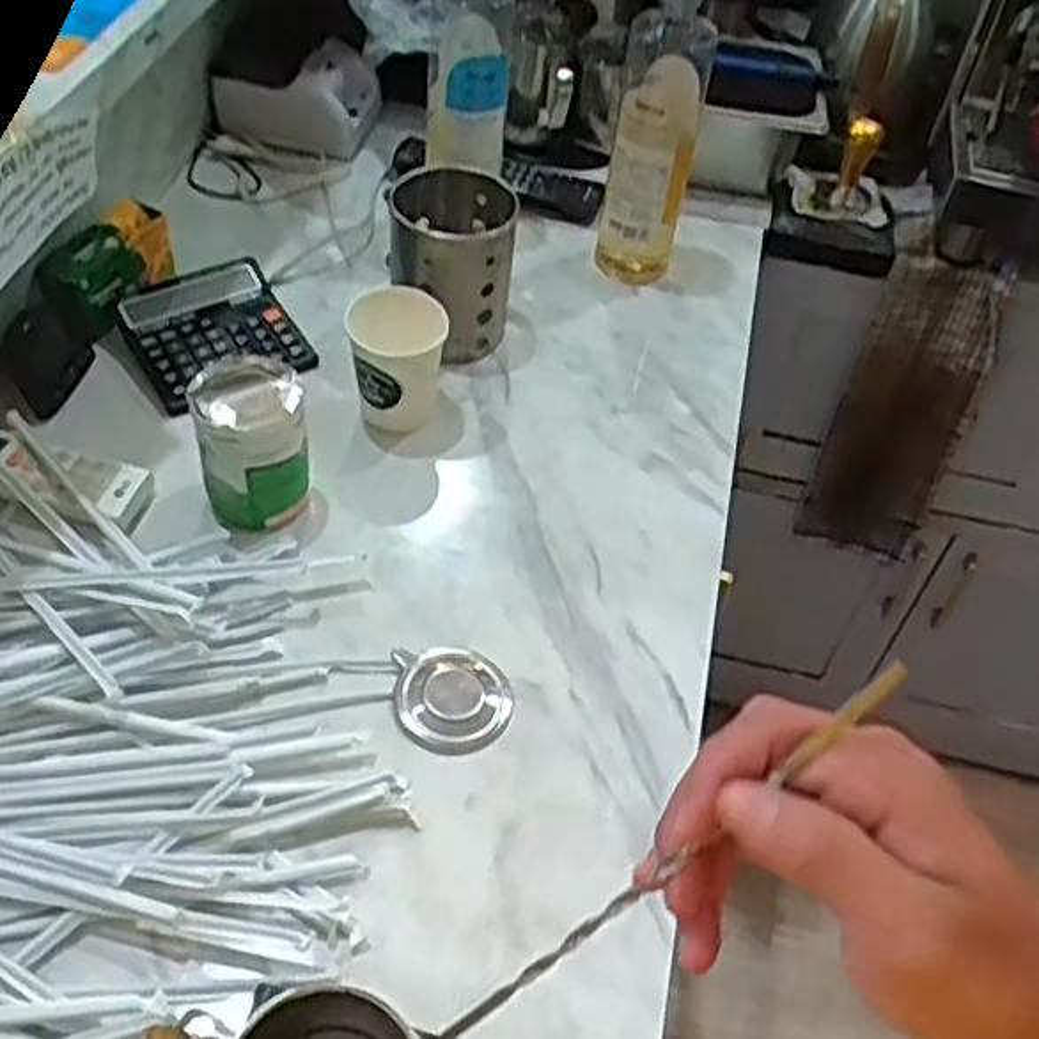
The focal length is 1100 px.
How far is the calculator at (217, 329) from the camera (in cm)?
90.3
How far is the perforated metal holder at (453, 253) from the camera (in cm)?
90.6
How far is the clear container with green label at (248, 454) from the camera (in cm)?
76.9
